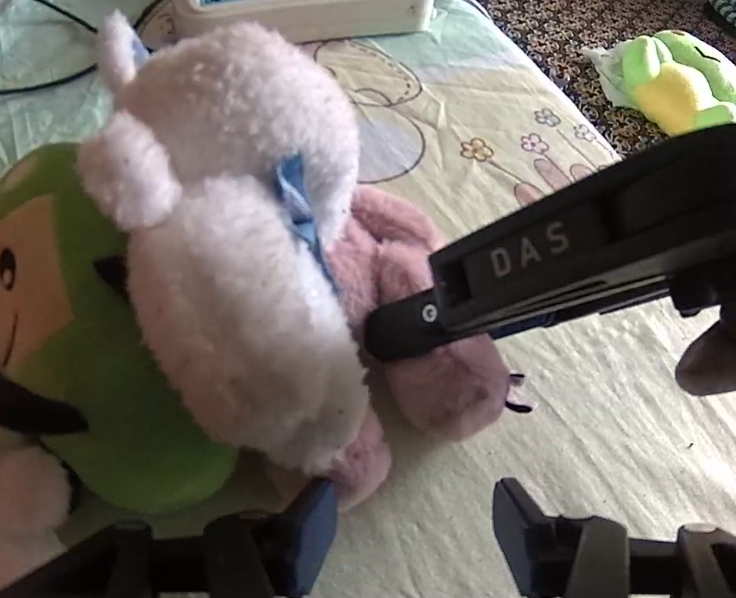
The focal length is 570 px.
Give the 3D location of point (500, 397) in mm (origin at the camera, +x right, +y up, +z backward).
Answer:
(44, -33, -182)

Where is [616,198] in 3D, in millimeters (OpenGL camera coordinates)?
(44, 19, -94)

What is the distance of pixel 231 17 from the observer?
1.001ft

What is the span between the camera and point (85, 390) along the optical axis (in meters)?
0.141

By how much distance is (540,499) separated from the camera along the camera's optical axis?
19.3 cm

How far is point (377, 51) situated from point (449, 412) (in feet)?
0.829

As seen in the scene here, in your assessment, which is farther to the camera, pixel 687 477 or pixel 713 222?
pixel 687 477

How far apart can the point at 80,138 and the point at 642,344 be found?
12.20 inches

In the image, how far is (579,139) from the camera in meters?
0.312

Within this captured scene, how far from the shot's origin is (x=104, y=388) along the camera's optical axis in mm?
143

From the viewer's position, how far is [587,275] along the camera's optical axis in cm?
9.9

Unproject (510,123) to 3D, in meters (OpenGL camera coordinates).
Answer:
(0.081, 0.104, -0.311)

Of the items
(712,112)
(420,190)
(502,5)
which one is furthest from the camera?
(502,5)

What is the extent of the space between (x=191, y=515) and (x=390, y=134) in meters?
0.212

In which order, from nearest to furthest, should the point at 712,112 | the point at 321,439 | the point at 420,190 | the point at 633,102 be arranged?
the point at 321,439 < the point at 420,190 < the point at 712,112 < the point at 633,102

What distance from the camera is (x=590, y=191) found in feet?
0.314

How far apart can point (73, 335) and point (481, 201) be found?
0.648 feet

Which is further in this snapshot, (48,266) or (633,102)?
(633,102)

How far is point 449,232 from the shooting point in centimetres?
26.0

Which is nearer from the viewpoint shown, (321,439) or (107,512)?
(321,439)

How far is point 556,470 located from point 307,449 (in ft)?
0.368

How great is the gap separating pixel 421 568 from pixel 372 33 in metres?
0.318

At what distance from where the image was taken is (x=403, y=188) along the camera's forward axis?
0.272m
